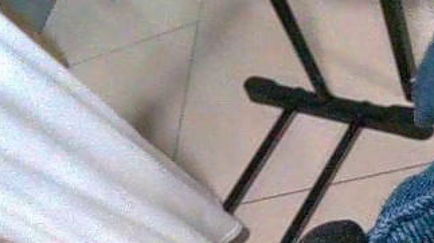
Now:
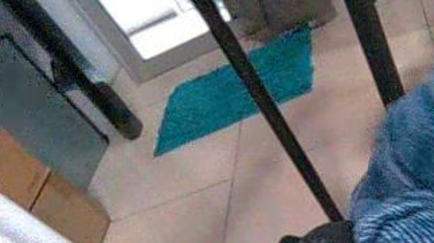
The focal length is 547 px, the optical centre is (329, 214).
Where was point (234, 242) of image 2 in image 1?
[198, 85]
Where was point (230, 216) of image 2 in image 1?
[194, 60]
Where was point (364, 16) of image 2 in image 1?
out of view
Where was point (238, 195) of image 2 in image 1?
[203, 39]
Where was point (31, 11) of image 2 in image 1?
out of view
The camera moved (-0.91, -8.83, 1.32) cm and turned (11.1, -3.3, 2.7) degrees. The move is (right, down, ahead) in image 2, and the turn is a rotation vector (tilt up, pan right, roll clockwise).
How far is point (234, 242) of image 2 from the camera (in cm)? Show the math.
Same point in image 1: (198, 85)
Lens distortion: small
Without the rotation = (198, 85) rotated by (-11.1, 3.3, -2.7) degrees = (231, 199)
Disparity in y = 199 - 242 = -43 px
Pixels from centre = 199 - 214 = -15 px
Depth = (focal length * move down - pixels from centre * move ahead) / disparity = (547 * (-8.83) - (-15) * 1.32) / (-43) = (-4830.01 - (-19.8)) / (-43) = -4810.21 / (-43) = 111.9 cm
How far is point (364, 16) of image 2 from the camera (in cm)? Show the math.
Same point in image 1: out of view, so can't triangulate
Depth by eye ~ 57.9 cm
